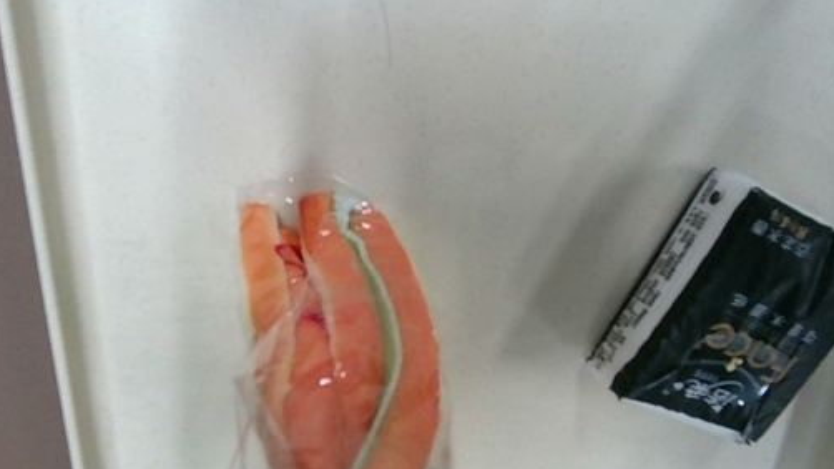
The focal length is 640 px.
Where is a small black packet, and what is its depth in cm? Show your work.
Pixel: (735, 333)
Edges: (676, 415), (804, 213)
Size in the image = √((804 - 676)² + (415 - 213)²) = 239 px
True size ≈ 6.9 cm
Depth = focal length · true size / size in the image = 640 · 6.9 / 239 = 18.5 cm
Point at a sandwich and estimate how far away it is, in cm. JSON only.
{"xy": [339, 386], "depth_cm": 12.9}
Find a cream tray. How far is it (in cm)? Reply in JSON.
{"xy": [522, 85], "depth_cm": 18.0}
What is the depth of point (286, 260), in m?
0.171
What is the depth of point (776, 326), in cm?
18.1
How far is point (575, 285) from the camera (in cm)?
20.4
